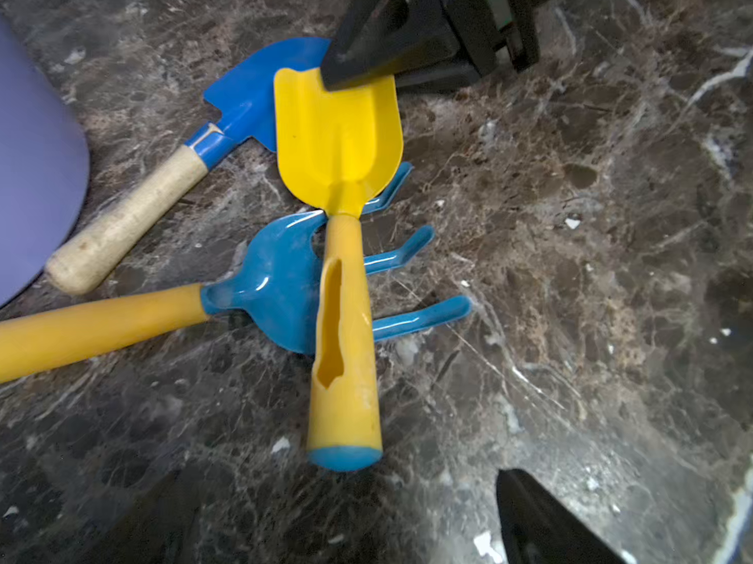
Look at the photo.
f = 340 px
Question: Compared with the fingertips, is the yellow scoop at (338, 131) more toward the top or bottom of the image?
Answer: Top.

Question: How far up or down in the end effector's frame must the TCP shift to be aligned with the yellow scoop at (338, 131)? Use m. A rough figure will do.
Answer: Up by 0.07 m.

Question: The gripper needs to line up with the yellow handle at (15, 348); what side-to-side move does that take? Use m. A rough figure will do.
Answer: Left by 0.14 m.

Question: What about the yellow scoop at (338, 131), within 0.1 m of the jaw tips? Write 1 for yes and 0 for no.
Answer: 0

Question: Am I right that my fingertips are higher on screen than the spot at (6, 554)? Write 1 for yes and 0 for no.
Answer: 1.

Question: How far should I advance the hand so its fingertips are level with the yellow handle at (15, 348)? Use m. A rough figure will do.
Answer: Approximately 0.06 m.

